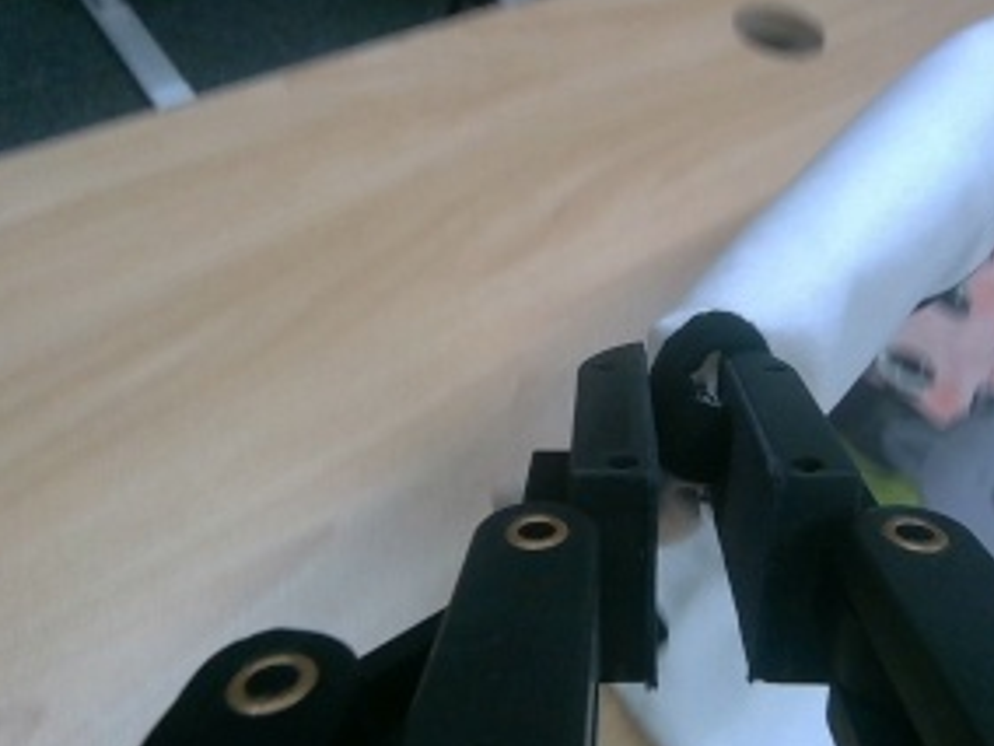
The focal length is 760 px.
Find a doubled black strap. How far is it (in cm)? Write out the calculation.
Pixel: (715, 334)
Opposite edges: (669, 472), (726, 314)
Size in pixels = √((726 - 669)² + (472 - 314)²) = 168 px
Physical size ≈ 2.5 cm
Distance from the camera = focal length · physical size / size in pixels = 760 · 2.5 / 168 = 11.3 cm
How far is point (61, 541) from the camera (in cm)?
19.5
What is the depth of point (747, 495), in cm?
8.4
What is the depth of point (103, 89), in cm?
135.4
